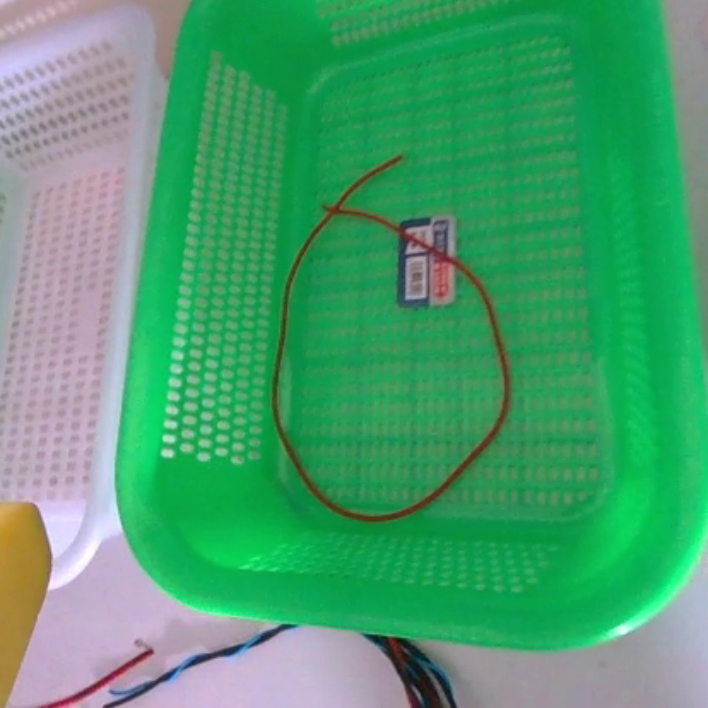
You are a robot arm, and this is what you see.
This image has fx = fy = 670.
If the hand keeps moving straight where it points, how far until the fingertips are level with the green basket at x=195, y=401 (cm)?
22.8 cm
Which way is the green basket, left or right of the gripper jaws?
Left
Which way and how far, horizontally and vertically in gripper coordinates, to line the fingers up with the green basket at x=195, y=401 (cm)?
Left 9.8 cm, then down 14.0 cm
